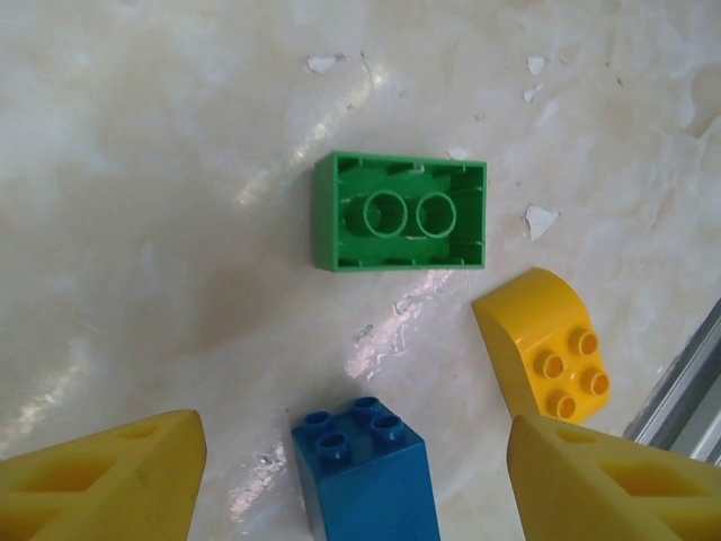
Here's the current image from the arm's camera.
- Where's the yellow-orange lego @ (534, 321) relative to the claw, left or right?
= right
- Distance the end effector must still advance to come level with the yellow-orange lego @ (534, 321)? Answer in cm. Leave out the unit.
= 5.8
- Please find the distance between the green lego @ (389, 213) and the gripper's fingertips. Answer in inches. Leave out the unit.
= 2.5
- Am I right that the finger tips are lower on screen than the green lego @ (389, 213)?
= Yes
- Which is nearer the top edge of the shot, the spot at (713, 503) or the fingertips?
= The fingertips
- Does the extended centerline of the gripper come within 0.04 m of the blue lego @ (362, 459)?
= Yes
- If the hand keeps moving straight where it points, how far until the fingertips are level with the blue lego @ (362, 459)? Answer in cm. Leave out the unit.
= 1.6
